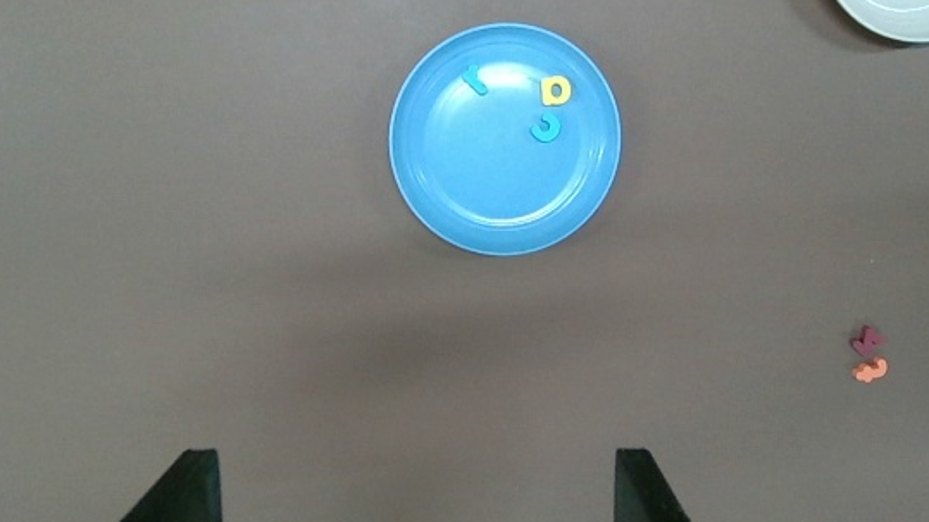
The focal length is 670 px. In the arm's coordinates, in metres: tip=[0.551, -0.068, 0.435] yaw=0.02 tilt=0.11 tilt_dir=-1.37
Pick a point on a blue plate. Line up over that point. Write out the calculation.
Blue plate: pixel (504, 138)
Going straight down, the gripper lands at: (440, 186)
Error right in the picture: about 0.056 m
Error up in the picture: about 0.040 m
Picture right, in the arm's axes = (cos(yaw), sin(yaw)) = (cos(0.02), sin(0.02)) = (1.000, 0.020)
Picture up, in the arm's axes = (-sin(yaw), cos(yaw)) = (-0.020, 1.000)
Move = error right * picture right + error up * picture up = 0.056 * (1.000, 0.020) + 0.040 * (-0.020, 1.000) = (0.055, 0.041) m
New position = tip + move = (0.551, -0.068) + (0.055, 0.041) = (0.606, -0.027) m
Length of the move = sqrt(0.055^2 + 0.041^2) = 0.069 m
Lined up already (within 0.02 m)? 0.069 >= 0.02, so no
